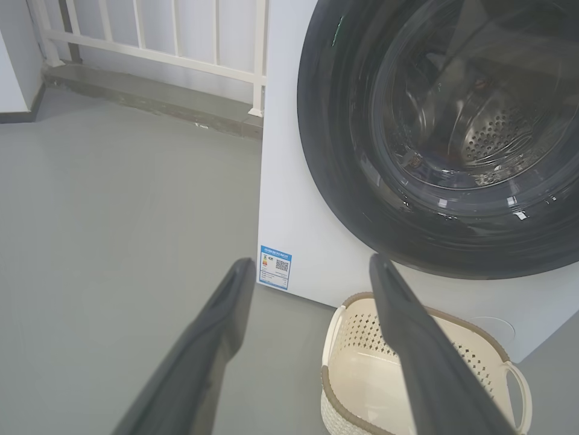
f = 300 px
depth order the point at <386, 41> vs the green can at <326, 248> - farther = Can't see any green can
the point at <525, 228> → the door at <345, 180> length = 9.9 inches
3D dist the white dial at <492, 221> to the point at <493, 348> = White dial not found
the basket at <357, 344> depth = 21.7 inches
